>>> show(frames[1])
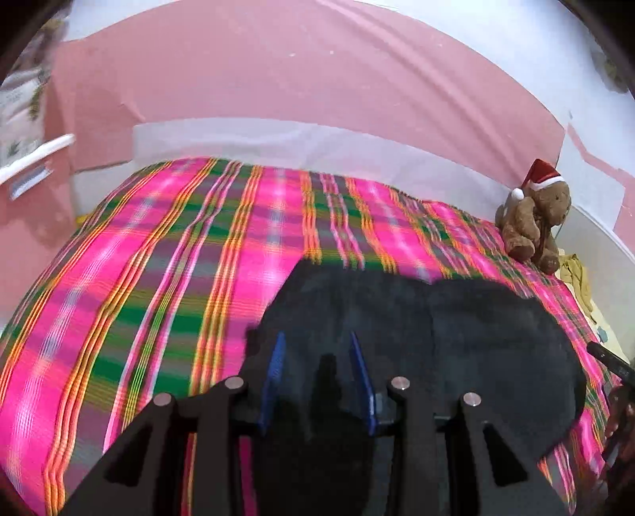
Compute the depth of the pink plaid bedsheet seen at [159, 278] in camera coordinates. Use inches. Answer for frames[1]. 10.9 inches
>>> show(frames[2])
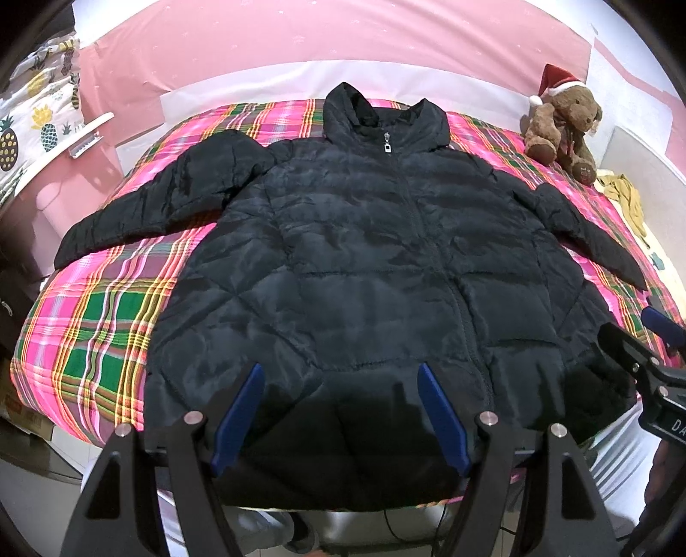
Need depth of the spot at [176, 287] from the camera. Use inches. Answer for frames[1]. 10.9 inches
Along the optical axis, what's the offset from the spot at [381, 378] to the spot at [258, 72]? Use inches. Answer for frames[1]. 16.5 inches
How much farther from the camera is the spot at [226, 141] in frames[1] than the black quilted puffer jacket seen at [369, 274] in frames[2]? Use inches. 15.7 inches
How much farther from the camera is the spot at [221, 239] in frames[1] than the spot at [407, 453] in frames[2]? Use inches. 9.4 inches
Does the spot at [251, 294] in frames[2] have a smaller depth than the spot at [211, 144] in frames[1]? Yes
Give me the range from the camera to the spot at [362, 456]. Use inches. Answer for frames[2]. 5.4 inches
